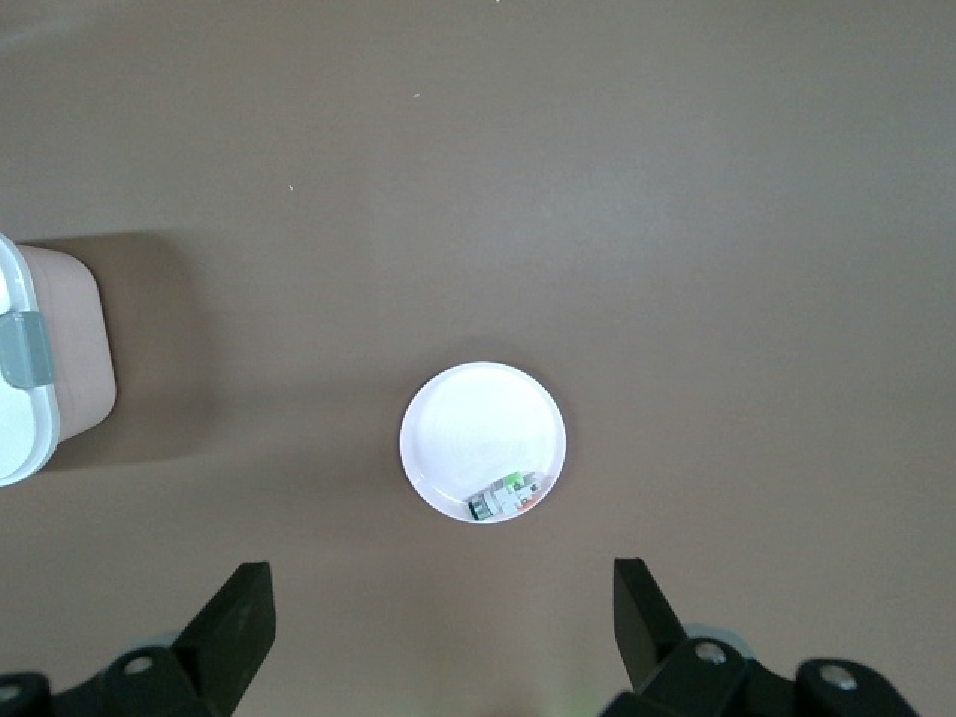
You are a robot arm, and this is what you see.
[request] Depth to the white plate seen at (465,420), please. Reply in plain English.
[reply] From the lens, the white plate seen at (465,420) is about 651 mm away.
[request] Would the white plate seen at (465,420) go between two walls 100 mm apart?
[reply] No.
